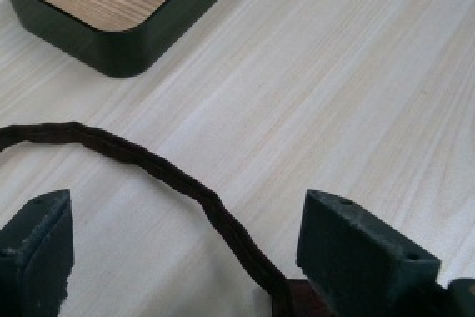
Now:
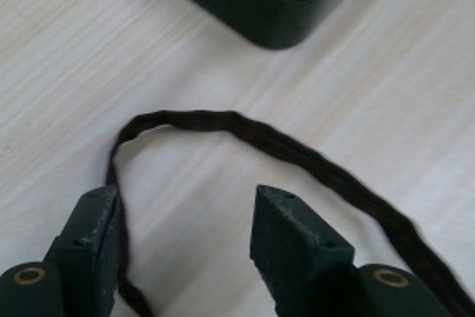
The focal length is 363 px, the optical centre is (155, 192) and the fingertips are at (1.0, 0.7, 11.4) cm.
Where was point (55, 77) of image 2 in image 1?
out of view
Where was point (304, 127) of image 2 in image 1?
[145, 134]
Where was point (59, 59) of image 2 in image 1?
out of view
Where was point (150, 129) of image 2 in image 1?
[12, 145]
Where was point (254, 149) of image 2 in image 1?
[100, 155]
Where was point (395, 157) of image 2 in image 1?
[222, 152]
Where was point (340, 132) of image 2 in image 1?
[175, 136]
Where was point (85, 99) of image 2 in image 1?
out of view
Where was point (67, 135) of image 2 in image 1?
out of view
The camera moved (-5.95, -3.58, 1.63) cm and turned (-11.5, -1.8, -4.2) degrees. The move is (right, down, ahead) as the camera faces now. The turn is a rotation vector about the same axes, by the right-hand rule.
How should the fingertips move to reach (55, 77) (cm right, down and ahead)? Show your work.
Match in image 1: out of view, so can't triangulate
Estimated depth ≈ 16.5 cm
Right of the camera = (x − centre x) × depth / focal length = (55 − 155) × 16.5 / 363 = -4.5 cm
Down from the camera = (y − centre y) × depth / focal length = (77 − 192) × 16.5 / 363 = -5.2 cm
Offset = (right, down, depth) − fingertips = (-4.5, -5.2, 16.5) − (1.0, 0.7, 11.4) = (-5.5, -5.9, 5.1) cm
Between the fingers? no
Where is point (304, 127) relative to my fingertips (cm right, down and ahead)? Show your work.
Match in image 1: (145, 134)
Lens distortion: small
Without the rotation = (145, 134) rotated by (11.5, 1.8, 4.2) degrees = (163, 56)
Parallax in x = 163 − 304 = -141 px
Pixels from centre = 163 − 155 = 8 px
Depth = (focal length × move right − pixels from centre × move ahead) / parallax = (363 × (-5.95) − 8 × 1.63) / (-141) = (-2159.85 − 13.04) / (-141) = -2172.89 / (-141) = 15.4 cm
Right of the camera = (x − centre x) × depth / focal length = (304 − 155) × 15.4 / 363 = 6.3 cm
Down from the camera = (y − centre y) × depth / focal length = (127 − 192) × 15.4 / 363 = -2.8 cm
Offset = (right, down, depth) − fingertips = (6.3, -2.8, 15.4) − (1.0, 0.7, 11.4) = (5.3, -3.5, 4.0) cm
Between the fingers? no
